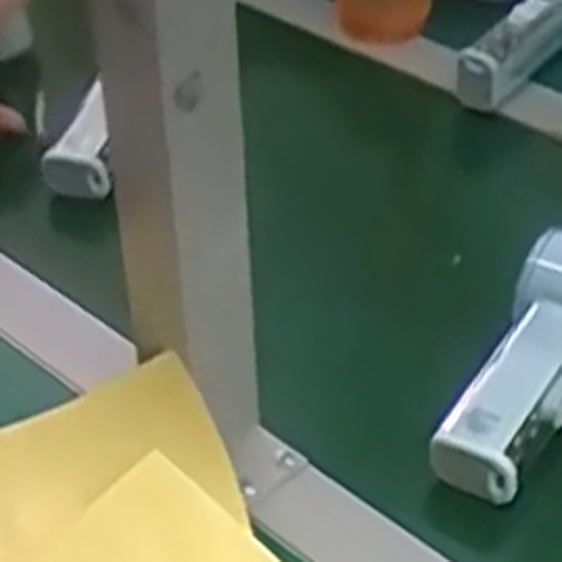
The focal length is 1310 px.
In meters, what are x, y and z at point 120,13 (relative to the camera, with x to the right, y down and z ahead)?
(-0.056, -0.094, 0.463)

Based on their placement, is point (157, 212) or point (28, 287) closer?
point (157, 212)

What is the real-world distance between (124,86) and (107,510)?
0.179 m

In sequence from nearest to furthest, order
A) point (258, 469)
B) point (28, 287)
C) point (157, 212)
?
point (157, 212) → point (258, 469) → point (28, 287)

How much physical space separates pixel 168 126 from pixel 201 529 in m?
0.168

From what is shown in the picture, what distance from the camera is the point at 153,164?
0.499 meters

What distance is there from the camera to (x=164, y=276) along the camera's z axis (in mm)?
533

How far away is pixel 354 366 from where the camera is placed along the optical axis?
110.5cm

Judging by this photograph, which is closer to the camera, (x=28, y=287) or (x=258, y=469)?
(x=258, y=469)

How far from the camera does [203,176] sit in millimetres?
503

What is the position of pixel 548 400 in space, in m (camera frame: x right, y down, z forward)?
(0.119, 0.053, 0.582)

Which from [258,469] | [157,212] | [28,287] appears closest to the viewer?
[157,212]

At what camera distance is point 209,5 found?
466mm

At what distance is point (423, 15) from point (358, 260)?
0.785ft

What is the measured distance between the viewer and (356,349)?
110.2cm

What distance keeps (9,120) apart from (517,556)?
1.405 feet

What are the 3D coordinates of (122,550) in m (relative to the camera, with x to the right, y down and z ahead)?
(-0.064, 0.109, 0.535)

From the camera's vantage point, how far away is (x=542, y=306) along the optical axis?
2.046 feet

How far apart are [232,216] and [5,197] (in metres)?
0.406

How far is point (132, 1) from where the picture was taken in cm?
45.2

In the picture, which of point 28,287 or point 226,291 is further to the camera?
point 28,287

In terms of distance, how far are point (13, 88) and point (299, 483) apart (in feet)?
1.472

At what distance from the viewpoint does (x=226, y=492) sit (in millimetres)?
547
